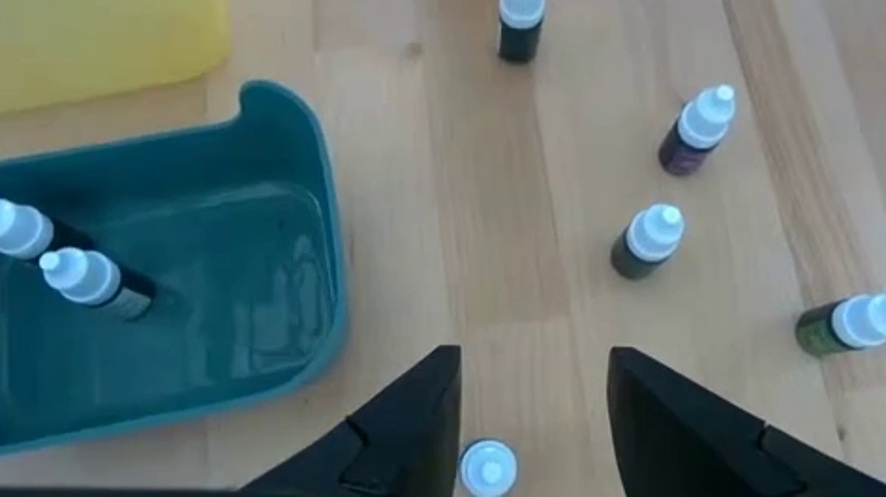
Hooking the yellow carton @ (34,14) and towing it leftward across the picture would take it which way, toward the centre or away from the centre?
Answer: Away from the centre.
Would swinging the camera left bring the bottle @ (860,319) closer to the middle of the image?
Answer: No.
